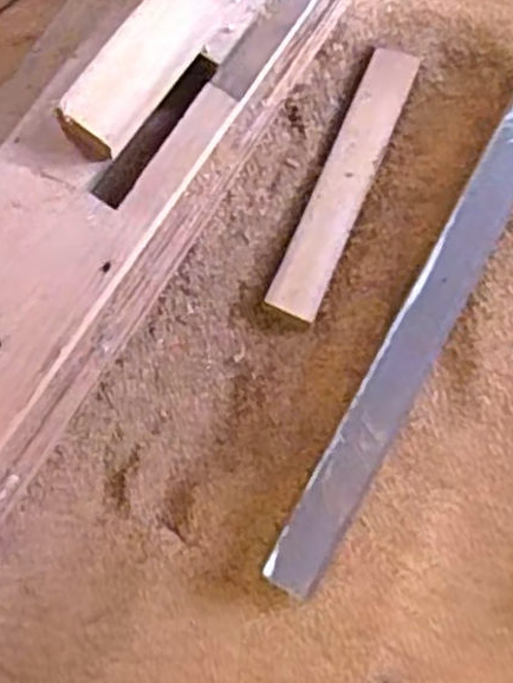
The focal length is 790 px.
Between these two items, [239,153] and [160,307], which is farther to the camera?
[160,307]

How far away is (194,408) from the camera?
0.819 meters

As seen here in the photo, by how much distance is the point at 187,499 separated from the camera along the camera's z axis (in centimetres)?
80.4

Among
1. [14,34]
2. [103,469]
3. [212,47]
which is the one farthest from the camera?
[14,34]

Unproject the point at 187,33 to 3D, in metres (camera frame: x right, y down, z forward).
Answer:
(-0.050, -0.227, 0.558)

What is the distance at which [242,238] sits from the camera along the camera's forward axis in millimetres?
826

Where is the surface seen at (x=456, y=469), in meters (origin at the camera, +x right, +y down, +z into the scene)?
(0.183, 0.114, 0.812)

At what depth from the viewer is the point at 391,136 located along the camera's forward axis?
0.873m

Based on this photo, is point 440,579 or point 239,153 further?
point 440,579

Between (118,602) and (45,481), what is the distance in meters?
0.130

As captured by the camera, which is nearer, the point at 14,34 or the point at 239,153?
the point at 239,153

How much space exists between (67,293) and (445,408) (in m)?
0.412

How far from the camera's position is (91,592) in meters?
0.784

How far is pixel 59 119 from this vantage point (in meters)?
0.552

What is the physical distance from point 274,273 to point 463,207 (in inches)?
7.72

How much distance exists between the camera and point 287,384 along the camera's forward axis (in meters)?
0.821

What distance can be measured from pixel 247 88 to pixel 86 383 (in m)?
0.271

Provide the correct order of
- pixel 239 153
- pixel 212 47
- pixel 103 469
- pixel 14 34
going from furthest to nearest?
pixel 14 34 > pixel 103 469 > pixel 239 153 > pixel 212 47

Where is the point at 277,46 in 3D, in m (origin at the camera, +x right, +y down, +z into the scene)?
(0.017, -0.243, 0.633)

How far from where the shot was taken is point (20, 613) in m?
0.790

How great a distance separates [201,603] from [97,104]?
1.565 ft

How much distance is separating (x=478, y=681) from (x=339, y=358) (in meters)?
0.309

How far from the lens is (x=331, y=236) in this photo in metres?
0.835
